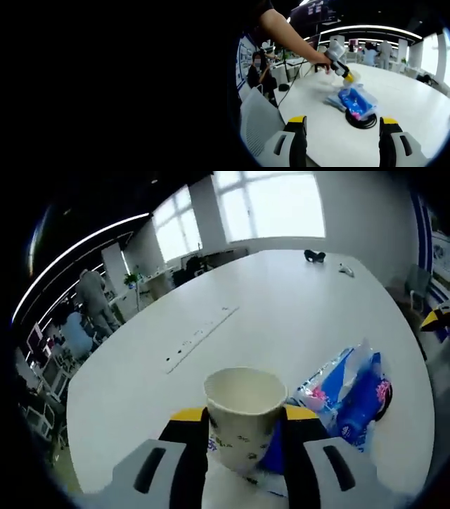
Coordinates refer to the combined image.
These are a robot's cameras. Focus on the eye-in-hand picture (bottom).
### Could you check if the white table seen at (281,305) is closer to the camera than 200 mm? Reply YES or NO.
NO

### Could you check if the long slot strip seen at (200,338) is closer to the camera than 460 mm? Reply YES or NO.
YES

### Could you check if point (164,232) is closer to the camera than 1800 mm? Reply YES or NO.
NO

